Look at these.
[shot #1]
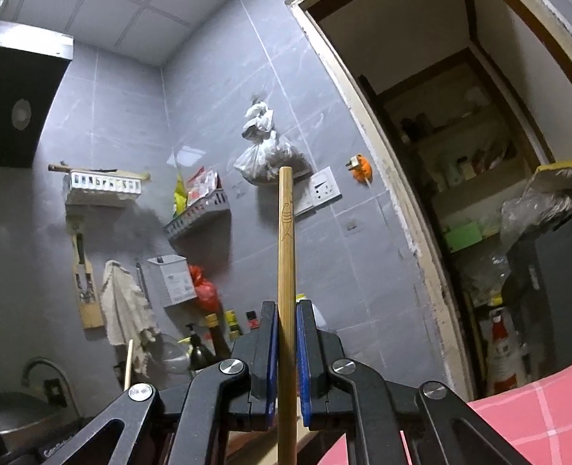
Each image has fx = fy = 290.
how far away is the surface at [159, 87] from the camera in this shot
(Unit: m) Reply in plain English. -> The camera is 1.27 m from the surface at [159, 87].
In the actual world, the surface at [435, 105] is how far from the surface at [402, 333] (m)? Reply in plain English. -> roughly 1.74 m
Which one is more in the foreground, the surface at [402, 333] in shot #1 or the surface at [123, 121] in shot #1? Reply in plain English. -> That's the surface at [402, 333] in shot #1.
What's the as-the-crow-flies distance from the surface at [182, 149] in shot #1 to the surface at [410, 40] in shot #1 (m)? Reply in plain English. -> Just about 1.63 m.
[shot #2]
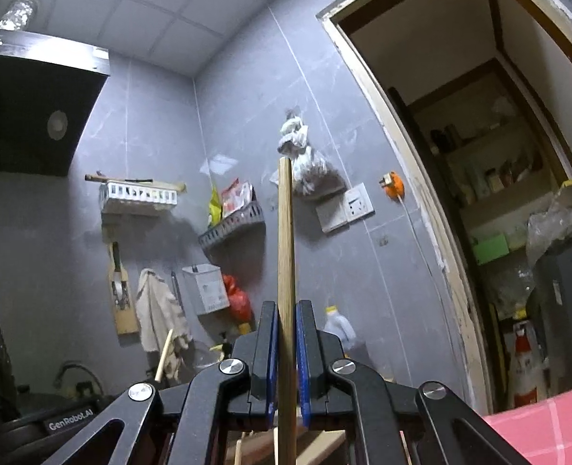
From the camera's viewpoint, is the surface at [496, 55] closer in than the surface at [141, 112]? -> No
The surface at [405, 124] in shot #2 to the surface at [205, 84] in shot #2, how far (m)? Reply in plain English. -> About 1.04 m.
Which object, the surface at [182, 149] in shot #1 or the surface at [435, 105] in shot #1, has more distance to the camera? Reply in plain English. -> The surface at [435, 105] in shot #1 is more distant.
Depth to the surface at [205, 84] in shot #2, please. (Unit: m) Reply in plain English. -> Roughly 1.34 m.
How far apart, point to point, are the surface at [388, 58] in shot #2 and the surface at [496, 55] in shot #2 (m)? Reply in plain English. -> Estimated: 0.83 m.
